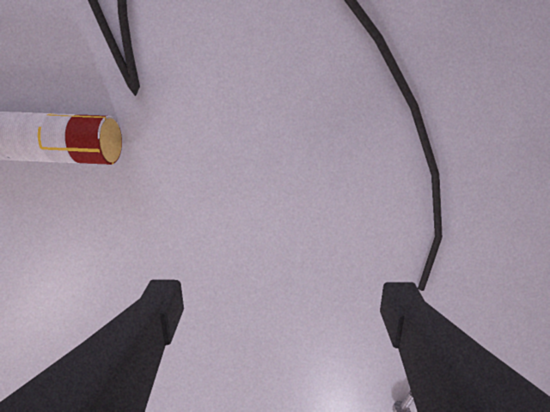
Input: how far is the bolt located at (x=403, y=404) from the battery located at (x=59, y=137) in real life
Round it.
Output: 8 inches
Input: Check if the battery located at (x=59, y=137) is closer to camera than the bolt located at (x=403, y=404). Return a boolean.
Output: true
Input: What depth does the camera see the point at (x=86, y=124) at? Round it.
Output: 5 inches
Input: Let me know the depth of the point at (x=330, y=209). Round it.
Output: 6 inches
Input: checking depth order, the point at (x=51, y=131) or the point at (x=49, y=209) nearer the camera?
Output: the point at (x=51, y=131)
